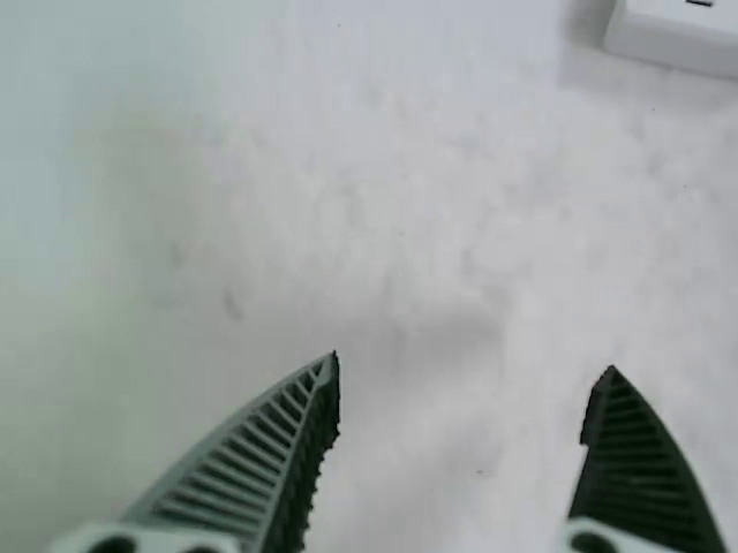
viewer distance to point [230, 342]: 17.0 centimetres.
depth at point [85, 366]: 17.8 centimetres.
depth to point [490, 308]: 15.7 centimetres.
